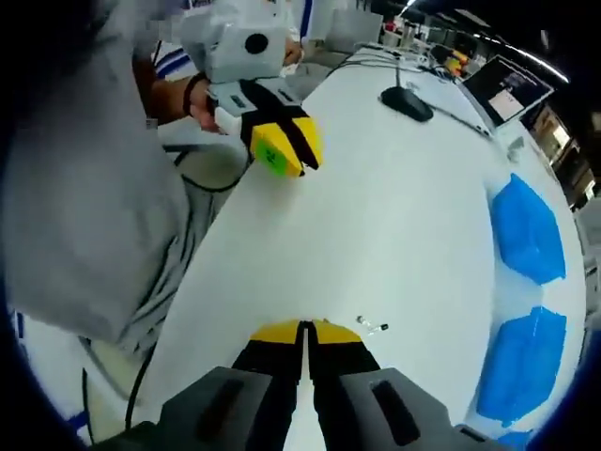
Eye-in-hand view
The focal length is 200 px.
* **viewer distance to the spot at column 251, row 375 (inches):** 2.0
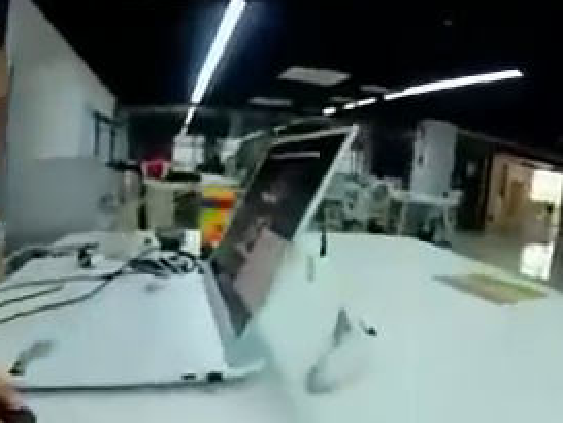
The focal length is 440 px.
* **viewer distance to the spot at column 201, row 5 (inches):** 154.6
